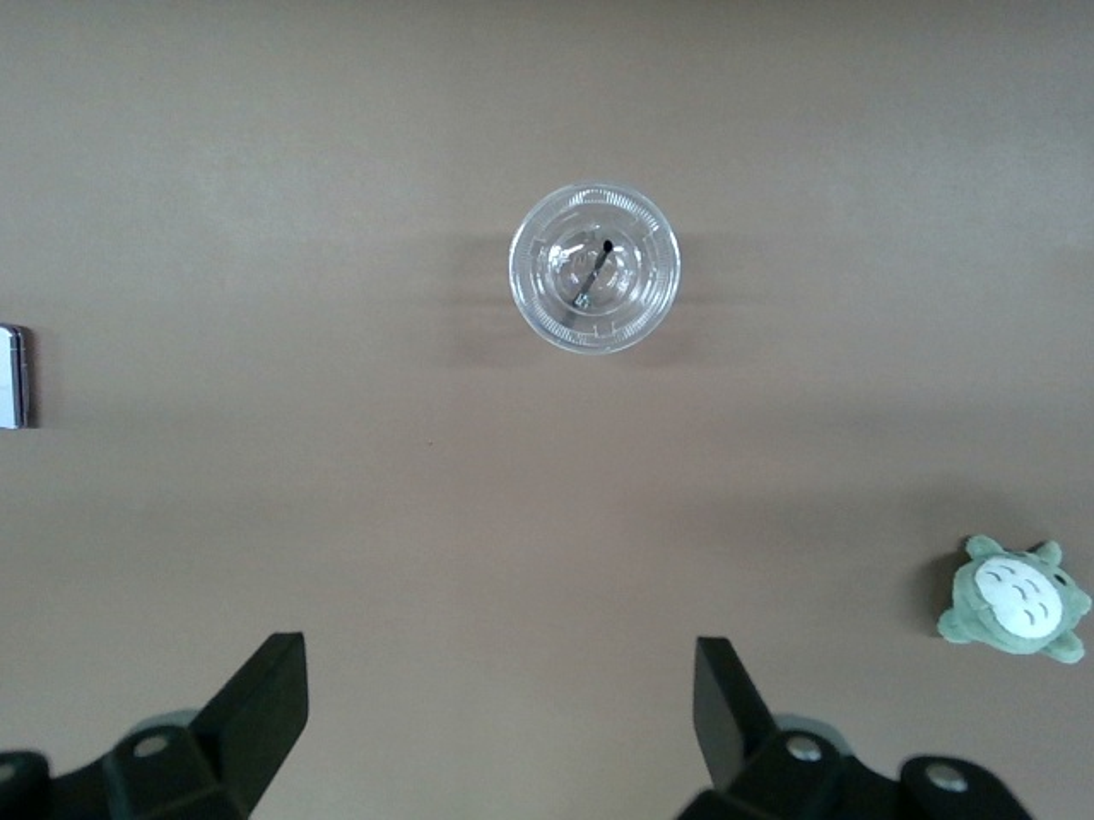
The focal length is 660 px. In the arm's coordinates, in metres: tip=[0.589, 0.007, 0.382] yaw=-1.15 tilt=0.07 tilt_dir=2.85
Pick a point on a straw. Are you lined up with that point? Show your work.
Straw: at (597, 275)
Going straight down, the gripper lands at: (554, 405)
Error right in the picture ~ 0.030 m
Error up in the picture ~ 0.099 m
Picture right, in the arm's axes = (cos(yaw), sin(yaw)) = (cos(-1.15), sin(-1.15)) = (0.408, -0.913)
Picture up, in the arm's axes = (-sin(yaw), cos(yaw)) = (0.913, 0.408)
Move = error right * picture right + error up * picture up = 0.030 * (0.408, -0.913) + 0.099 * (0.913, 0.408) = (0.103, 0.013) m
Target = tip + move = (0.589, 0.007) + (0.103, 0.013) = (0.692, 0.020) m
Distance to move = sqrt(0.103**2 + 0.013**2) = 0.104 m
Lined up (within 0.02 m)? 0.104 >= 0.02, so no
